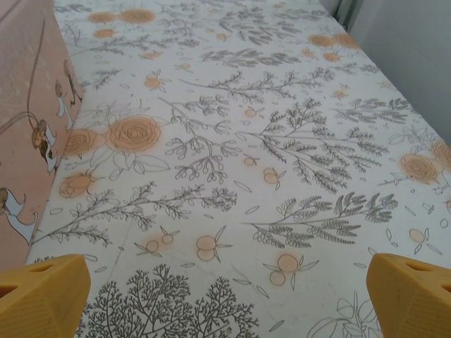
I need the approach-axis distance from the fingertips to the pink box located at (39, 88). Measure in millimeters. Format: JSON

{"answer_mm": 92}

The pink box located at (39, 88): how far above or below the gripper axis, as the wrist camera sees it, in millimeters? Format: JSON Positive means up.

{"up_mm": 44}

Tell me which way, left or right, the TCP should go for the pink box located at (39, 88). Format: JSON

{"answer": "left"}

